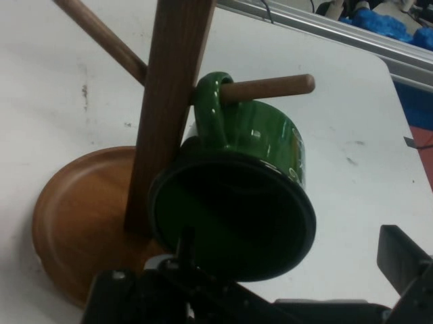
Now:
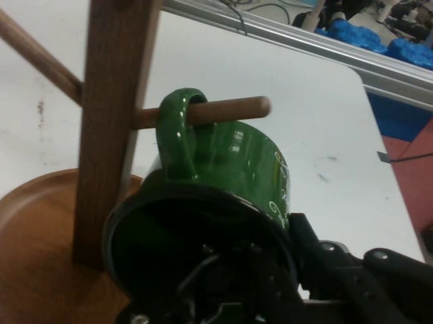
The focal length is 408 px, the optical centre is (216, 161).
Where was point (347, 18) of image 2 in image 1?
[371, 7]
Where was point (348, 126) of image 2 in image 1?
[375, 112]
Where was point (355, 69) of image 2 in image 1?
[382, 57]
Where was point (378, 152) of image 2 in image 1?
[405, 138]
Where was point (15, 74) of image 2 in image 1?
[60, 60]
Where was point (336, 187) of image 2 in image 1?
[363, 170]
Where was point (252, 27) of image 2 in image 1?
[279, 16]
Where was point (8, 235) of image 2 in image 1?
[65, 204]
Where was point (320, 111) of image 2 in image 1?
[347, 97]
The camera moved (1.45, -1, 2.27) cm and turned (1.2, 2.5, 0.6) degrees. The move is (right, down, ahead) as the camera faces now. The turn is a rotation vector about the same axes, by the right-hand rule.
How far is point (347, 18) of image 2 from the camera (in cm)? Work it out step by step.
Same point in image 1: (371, 7)
Lens distortion: small
With the camera's turn undone = (371, 7) rotated by (-1.2, -2.5, -0.6) degrees = (348, 17)
Shift in x = 348 - 347 = 1 px, too small to triangulate
Estimated depth ≈ 166.3 cm
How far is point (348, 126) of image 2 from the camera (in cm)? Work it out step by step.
Same point in image 1: (375, 112)
Lens distortion: small
With the camera's turn undone = (375, 112) rotated by (-1.2, -2.5, -0.6) degrees = (354, 120)
Shift in x = 354 - 348 = 6 px, too small to triangulate
Estimated depth ≈ 51.8 cm
